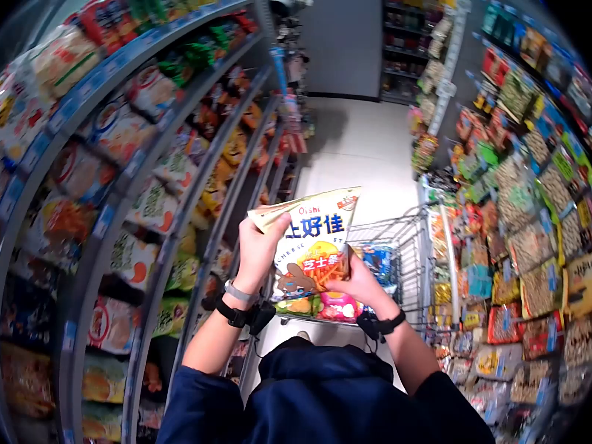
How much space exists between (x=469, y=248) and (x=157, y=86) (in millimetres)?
1524

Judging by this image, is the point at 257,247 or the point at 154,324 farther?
the point at 154,324

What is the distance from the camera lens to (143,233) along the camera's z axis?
615 mm

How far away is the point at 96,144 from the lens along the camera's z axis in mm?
394

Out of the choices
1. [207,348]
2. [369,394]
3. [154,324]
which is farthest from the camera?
[154,324]

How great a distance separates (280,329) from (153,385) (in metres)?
0.965

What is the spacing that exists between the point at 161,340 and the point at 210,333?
1.839 feet

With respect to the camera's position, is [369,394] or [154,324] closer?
[369,394]

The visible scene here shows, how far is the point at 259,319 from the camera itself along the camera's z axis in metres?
0.389

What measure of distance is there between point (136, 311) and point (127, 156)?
44.0 centimetres

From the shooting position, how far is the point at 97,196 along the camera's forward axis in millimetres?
429

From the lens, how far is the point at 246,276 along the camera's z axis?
1.194 feet

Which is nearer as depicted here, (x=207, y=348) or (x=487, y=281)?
(x=207, y=348)

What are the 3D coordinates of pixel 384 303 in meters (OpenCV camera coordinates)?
(0.172, 0.154, 0.396)

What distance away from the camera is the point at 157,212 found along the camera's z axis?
0.576 meters

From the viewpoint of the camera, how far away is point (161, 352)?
2.266 feet

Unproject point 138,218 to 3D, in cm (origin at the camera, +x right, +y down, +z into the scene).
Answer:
(-45.0, -1.6, 54.1)

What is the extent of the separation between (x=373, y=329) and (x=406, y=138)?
74.00 inches

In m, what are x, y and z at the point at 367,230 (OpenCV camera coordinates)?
(0.333, 0.038, 1.029)

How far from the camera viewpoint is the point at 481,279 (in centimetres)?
85.5

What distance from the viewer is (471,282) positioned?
2.890 feet

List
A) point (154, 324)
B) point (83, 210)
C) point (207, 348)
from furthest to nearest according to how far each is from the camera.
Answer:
point (154, 324), point (83, 210), point (207, 348)

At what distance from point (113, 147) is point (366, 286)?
0.662 m
